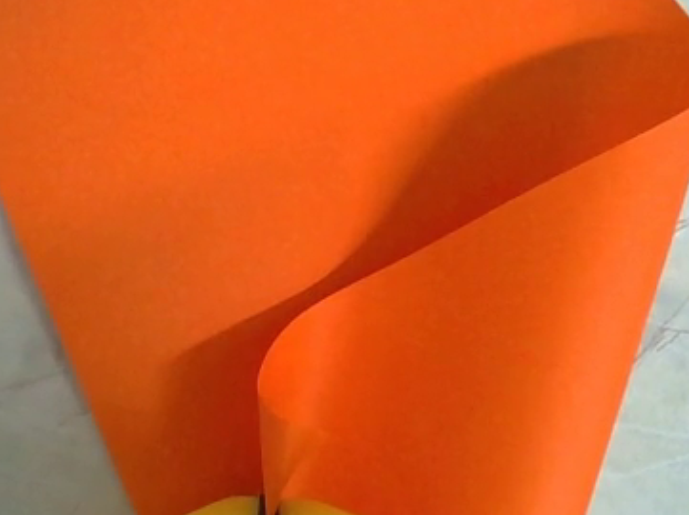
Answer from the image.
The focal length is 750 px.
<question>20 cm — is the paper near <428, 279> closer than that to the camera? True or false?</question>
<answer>true</answer>
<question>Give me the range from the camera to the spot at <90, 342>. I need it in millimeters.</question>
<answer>86 mm</answer>
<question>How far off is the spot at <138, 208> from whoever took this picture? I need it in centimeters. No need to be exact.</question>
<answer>9 cm</answer>
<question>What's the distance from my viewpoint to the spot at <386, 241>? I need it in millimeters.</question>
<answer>103 mm</answer>
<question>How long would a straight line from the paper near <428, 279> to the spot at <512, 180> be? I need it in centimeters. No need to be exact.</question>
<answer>2 cm</answer>
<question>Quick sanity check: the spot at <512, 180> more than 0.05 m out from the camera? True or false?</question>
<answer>true</answer>
